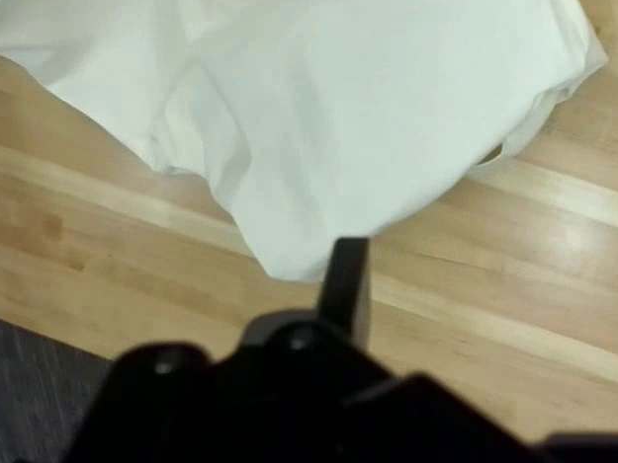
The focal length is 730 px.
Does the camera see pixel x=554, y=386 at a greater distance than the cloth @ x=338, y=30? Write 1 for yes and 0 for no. 1
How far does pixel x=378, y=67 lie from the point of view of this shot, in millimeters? about 410mm
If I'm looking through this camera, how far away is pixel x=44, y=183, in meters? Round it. about 0.66m
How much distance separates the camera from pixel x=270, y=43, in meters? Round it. about 0.43m
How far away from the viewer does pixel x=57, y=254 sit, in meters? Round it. about 0.70m
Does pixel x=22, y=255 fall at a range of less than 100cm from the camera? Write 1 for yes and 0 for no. 1
